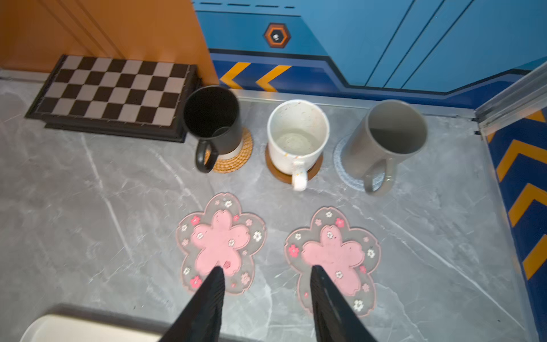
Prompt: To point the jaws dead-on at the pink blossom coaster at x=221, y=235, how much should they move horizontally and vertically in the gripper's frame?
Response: 3.0 inches to the left / 6.4 inches down

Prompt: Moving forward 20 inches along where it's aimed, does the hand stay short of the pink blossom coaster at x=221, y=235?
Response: nope

